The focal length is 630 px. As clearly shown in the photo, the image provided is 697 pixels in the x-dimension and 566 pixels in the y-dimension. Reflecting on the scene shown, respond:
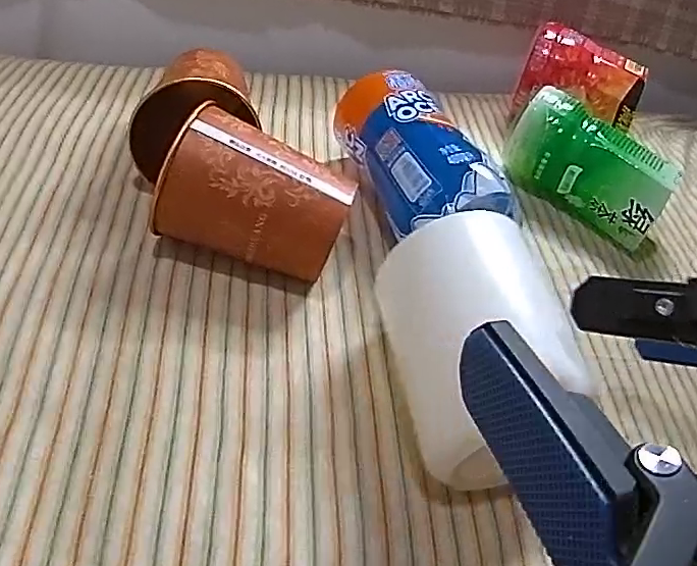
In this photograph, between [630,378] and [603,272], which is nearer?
[630,378]

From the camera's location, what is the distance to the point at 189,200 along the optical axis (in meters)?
0.276

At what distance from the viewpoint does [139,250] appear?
1.000 ft

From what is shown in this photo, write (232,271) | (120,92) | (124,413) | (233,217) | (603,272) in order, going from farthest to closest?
(120,92) > (603,272) > (232,271) > (233,217) > (124,413)

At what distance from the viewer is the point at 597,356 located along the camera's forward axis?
324mm

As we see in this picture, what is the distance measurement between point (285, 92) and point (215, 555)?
342 millimetres

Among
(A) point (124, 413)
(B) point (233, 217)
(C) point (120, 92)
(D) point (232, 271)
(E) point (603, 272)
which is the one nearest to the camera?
(A) point (124, 413)

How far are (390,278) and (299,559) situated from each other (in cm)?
12.2

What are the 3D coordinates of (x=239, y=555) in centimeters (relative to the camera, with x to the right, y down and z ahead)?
(-3.3, 10.0, 21.1)

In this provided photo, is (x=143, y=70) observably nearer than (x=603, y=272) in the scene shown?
No

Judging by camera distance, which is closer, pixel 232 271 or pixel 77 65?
pixel 232 271

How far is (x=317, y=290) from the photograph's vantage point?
0.315 m

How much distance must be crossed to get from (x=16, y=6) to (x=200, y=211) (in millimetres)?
296

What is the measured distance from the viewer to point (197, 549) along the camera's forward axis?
20.9 cm

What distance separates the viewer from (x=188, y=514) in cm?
21.7

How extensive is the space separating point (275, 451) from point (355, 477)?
0.111 feet

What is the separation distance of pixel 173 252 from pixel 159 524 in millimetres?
147

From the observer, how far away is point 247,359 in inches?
10.86

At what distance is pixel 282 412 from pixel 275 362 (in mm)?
26

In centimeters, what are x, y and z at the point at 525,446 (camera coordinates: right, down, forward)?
(2.9, 2.7, 9.7)

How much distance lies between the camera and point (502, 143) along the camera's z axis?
467 millimetres

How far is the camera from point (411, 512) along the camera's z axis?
0.241m

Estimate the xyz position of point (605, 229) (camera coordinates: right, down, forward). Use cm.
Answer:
(17.7, -2.7, 40.4)
